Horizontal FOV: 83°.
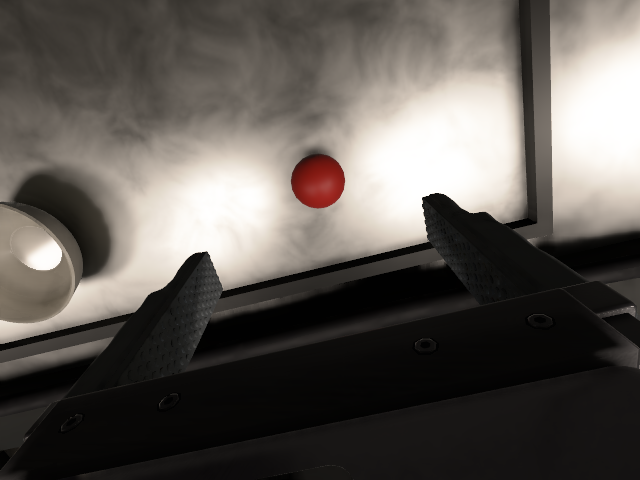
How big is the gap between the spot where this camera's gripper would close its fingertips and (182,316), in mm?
74

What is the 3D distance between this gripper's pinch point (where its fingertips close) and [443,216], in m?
0.065

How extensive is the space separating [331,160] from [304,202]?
0.044m

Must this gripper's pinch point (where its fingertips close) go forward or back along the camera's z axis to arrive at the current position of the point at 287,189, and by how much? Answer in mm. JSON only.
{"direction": "forward", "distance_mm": 172}

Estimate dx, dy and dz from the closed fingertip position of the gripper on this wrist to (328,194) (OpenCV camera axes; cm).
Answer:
(0.8, -4.2, 12.7)

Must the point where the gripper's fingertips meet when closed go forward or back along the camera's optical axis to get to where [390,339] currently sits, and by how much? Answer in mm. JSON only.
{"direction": "back", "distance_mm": 115}

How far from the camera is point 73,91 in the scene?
0.321m

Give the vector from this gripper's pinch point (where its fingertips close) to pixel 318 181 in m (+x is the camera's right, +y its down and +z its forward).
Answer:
(0.000, -0.052, 0.121)

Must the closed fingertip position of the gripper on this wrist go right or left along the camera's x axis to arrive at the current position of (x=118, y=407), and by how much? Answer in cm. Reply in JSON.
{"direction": "left", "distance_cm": 4.0}

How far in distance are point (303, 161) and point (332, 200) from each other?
43 mm

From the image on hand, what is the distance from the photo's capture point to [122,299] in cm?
40.1

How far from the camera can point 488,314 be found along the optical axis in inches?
2.75

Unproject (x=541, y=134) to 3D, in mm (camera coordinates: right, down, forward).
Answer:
(200, -95, 325)

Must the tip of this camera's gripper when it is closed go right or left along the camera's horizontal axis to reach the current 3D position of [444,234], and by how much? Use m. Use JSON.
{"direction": "right", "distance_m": 0.053}

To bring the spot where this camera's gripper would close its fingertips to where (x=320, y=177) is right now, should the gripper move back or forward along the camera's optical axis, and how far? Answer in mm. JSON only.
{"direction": "forward", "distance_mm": 120}

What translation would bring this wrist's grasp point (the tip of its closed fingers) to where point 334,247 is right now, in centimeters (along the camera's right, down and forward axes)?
(1.6, 0.5, 19.6)

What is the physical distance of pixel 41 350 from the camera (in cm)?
40.4

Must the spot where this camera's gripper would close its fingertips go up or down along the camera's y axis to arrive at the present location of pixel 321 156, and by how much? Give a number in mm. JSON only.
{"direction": "up", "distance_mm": 76}

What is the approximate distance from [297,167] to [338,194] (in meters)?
0.043

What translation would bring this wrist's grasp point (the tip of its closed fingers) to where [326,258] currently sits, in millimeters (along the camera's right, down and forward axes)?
(8, 17, 200)
